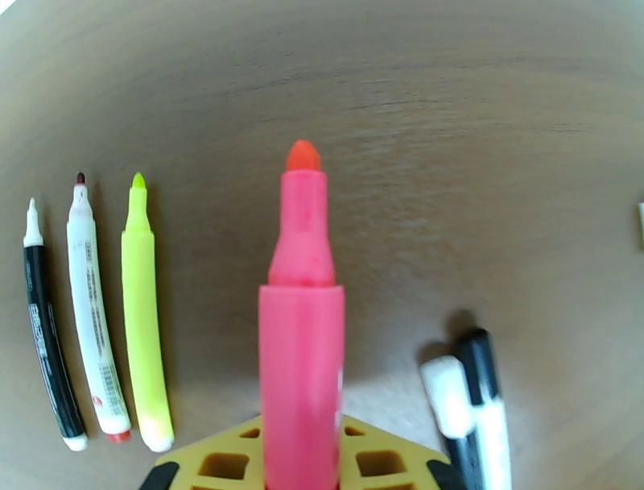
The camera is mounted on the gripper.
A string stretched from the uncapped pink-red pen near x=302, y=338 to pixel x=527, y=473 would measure 7.1 in.
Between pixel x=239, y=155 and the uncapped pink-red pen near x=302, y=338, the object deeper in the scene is pixel x=239, y=155.
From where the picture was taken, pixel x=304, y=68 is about 5.4 in away.
